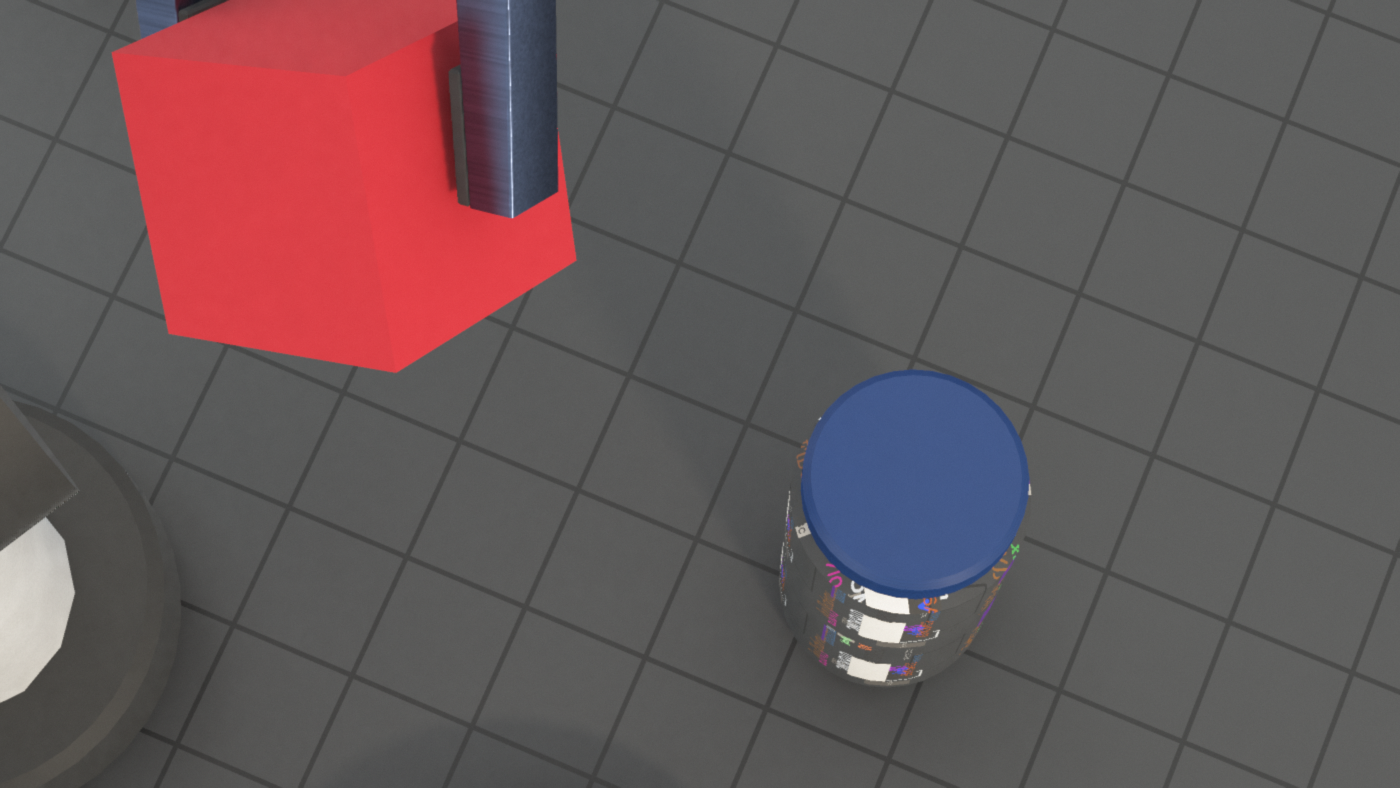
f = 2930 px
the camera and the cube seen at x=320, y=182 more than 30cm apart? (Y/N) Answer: Y
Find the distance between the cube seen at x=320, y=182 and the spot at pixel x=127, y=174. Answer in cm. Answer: 41.7cm
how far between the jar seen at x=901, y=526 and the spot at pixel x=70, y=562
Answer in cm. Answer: 24.5cm
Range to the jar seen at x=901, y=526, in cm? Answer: 70.8cm
